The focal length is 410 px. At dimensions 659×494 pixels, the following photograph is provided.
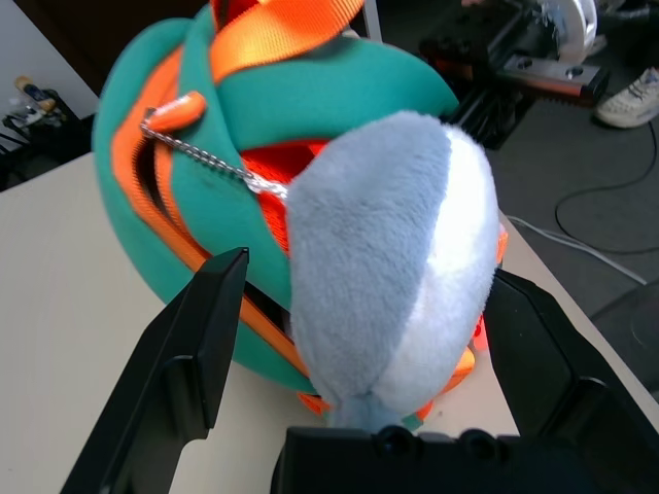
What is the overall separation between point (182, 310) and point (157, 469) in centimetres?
3.2

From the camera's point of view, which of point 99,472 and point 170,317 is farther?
point 170,317

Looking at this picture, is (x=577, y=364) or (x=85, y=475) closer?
(x=85, y=475)

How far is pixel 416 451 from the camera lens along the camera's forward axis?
61 mm

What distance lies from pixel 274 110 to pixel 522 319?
115 mm

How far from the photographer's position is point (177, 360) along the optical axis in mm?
78

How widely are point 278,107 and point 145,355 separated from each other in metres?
0.110

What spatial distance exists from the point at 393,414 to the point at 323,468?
45 mm

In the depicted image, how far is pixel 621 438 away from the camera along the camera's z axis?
0.070 metres

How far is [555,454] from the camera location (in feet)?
0.198

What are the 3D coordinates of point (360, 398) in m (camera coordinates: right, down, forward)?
(0.007, 0.036, 0.097)

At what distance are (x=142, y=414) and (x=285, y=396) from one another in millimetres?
280

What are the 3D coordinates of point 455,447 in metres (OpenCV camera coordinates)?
(0.019, 0.030, 0.061)

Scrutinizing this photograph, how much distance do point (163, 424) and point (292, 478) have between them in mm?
33

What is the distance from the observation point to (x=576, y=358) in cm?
8.0

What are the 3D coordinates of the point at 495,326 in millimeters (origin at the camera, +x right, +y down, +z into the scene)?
(46, 22, 113)

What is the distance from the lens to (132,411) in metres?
0.067

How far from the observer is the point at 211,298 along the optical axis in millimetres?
95

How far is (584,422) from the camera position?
3.12 inches

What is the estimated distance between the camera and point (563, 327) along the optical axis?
0.292ft
